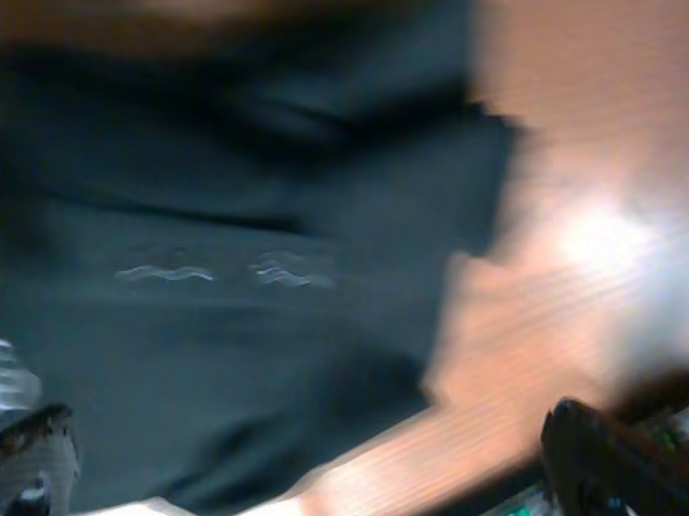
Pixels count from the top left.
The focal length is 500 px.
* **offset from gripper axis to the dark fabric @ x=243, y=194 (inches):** 1 to the left, 0 up
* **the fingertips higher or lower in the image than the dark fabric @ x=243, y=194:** lower
